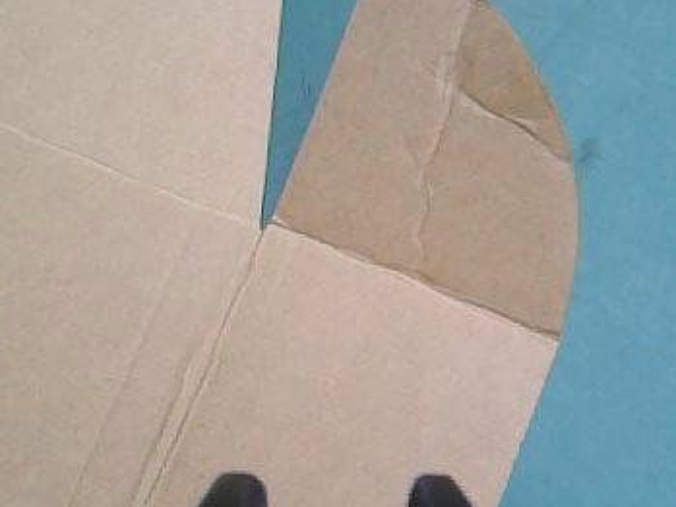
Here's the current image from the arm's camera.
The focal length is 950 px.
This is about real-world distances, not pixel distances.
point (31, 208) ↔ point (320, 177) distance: 0.093 meters
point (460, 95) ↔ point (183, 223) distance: 0.099 meters
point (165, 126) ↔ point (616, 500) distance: 0.184 meters
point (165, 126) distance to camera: 0.314 meters
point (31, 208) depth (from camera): 0.308 meters
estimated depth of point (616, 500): 0.288 meters
